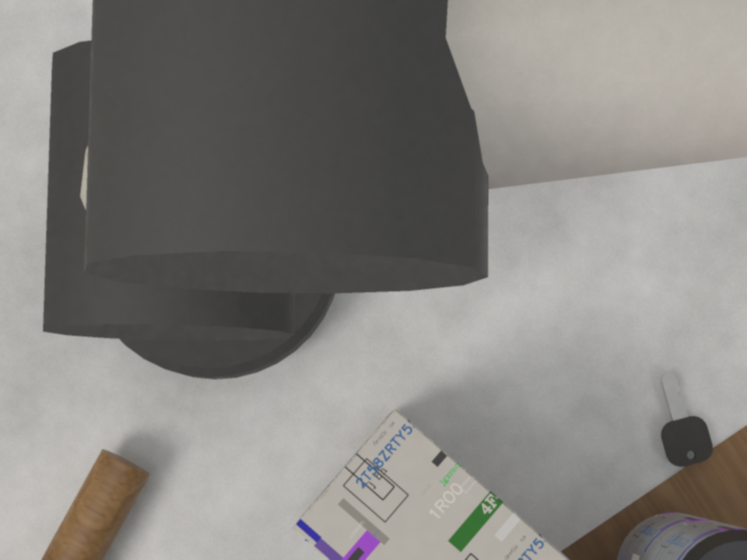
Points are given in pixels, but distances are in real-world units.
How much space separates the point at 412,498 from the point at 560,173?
0.962 feet

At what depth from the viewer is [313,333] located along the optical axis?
712 millimetres

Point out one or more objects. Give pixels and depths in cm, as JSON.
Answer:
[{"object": "key", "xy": [683, 429], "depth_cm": 71.0}]

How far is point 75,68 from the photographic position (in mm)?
517

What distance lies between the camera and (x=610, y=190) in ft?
2.378

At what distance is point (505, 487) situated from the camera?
710mm

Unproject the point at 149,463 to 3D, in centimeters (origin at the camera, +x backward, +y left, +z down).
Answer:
(-71.0, 10.4, 8.5)

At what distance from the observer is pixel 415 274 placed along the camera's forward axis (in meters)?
0.334

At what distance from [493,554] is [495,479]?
0.324 feet

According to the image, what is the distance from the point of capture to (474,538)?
2.017ft

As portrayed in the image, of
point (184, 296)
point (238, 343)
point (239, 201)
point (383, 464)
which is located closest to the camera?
point (239, 201)

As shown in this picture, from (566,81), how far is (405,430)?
12.34 inches

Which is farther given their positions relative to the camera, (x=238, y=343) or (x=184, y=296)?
(x=238, y=343)

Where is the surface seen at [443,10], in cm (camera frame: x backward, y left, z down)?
(-31.4, -1.4, -5.5)

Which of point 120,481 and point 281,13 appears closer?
point 281,13

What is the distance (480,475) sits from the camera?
2.332ft

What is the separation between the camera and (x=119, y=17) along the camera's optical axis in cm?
31.5

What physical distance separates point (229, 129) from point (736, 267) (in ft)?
1.540
